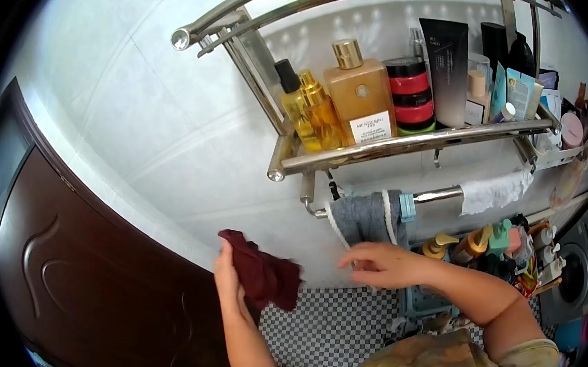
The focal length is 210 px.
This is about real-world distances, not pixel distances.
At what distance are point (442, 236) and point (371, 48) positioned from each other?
407 mm

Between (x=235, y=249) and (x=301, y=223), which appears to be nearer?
(x=235, y=249)

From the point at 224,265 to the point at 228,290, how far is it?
0.145 feet

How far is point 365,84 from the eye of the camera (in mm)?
198

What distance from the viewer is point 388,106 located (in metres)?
0.22

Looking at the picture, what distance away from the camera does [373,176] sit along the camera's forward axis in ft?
1.53

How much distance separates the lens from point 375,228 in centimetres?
34.2

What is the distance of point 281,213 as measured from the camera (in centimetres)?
68.0

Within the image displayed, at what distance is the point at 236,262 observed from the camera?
0.35 metres

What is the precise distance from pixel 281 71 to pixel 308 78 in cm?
5.4

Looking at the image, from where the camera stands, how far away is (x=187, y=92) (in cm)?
35.6

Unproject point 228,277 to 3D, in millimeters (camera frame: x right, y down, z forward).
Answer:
(-115, 158, 320)

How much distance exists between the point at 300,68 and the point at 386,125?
0.17 metres

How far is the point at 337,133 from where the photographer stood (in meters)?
0.27

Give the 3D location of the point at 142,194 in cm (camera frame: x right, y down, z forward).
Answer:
(-65.6, 3.9, 72.9)

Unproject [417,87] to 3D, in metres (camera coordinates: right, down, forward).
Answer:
(0.144, -0.117, 0.198)

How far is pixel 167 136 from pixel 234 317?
0.45m

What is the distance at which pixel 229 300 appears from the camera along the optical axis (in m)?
0.31

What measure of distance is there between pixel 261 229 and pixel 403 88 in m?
0.68
